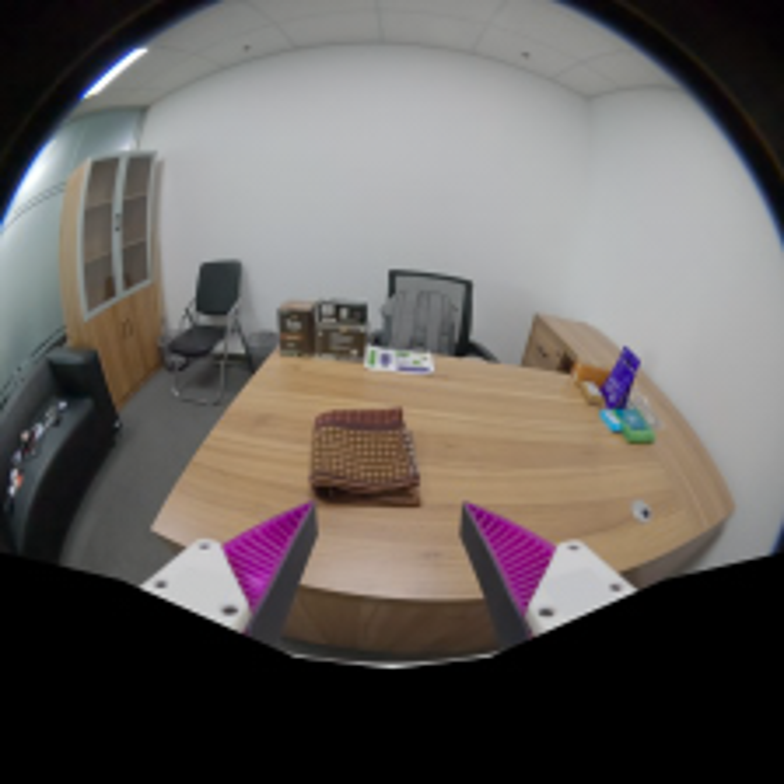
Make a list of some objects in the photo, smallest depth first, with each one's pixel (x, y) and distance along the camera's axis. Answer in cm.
brown woven cloth: [358, 456], 50.6 cm
green package: [631, 432], 65.7 cm
blue package: [607, 418], 72.4 cm
purple package: [624, 369], 74.8 cm
cardboard box: [295, 316], 78.0 cm
cardboard box: [330, 313], 78.3 cm
cardboard box: [330, 341], 82.2 cm
orange box: [582, 372], 88.1 cm
white paper booklet: [379, 358], 88.4 cm
gray backpack: [418, 320], 128.6 cm
black mesh office chair: [421, 309], 129.2 cm
wooden cabinet: [544, 348], 146.3 cm
black mesh office chair: [218, 288], 178.9 cm

